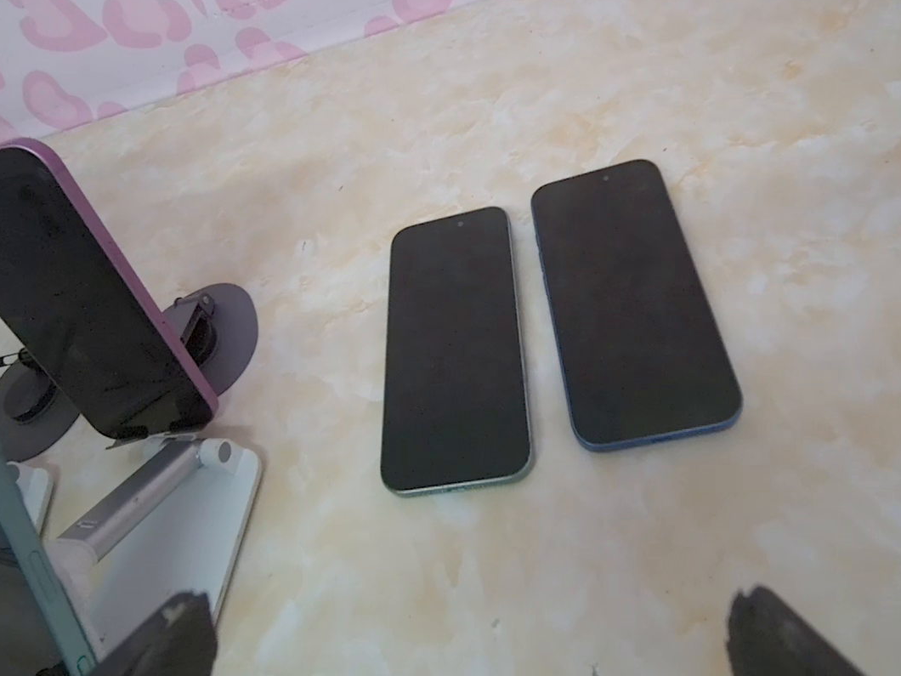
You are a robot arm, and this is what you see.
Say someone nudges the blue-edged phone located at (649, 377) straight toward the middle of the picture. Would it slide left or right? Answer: left
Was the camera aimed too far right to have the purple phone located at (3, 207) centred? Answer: yes
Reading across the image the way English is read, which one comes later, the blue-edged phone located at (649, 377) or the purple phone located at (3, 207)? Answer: the blue-edged phone
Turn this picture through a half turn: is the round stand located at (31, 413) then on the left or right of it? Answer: right
